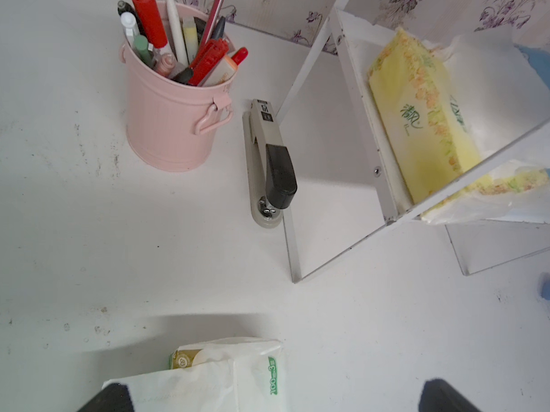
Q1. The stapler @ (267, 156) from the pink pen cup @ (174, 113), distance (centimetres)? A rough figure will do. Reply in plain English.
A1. Going straight from the stapler @ (267, 156) to the pink pen cup @ (174, 113) covers 10 cm.

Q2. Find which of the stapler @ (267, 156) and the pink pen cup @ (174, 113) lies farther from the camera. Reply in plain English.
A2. Of the stapler @ (267, 156) and the pink pen cup @ (174, 113), the more distant from the viewpoint is the stapler.

